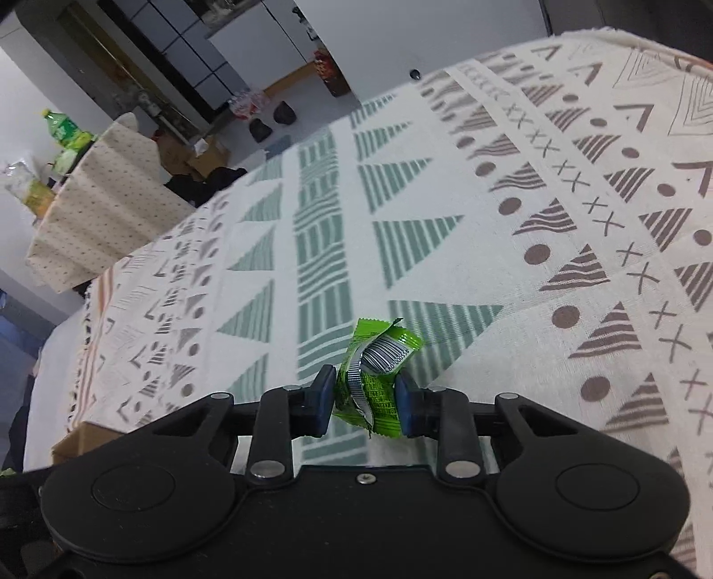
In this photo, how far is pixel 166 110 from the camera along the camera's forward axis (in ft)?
7.526

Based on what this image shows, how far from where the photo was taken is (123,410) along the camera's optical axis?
1.125 feet

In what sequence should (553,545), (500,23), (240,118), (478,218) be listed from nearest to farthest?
(553,545)
(478,218)
(500,23)
(240,118)

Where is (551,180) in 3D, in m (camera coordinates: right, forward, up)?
(0.140, 0.211, 0.085)

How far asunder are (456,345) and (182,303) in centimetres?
35.0

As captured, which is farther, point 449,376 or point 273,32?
point 273,32

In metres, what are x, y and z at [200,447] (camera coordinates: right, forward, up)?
(-0.036, 0.060, -0.034)

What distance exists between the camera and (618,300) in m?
0.153

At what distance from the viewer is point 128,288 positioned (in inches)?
20.99

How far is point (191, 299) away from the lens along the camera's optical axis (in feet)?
1.219

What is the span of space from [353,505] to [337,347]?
0.188 m

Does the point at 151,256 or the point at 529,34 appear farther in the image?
the point at 529,34

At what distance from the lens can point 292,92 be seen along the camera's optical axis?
197.5cm

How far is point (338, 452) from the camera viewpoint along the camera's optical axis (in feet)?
0.629

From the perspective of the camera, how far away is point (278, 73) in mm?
2039

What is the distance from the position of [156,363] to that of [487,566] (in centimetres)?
43.6

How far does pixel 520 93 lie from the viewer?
0.878ft

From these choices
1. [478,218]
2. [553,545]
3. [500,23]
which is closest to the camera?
[553,545]

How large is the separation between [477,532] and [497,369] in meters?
0.145

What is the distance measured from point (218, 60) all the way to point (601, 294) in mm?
3247

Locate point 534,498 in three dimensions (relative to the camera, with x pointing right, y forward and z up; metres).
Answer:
(0.029, 0.044, -0.036)

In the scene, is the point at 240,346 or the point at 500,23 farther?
the point at 500,23

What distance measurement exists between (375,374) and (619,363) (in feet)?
0.436
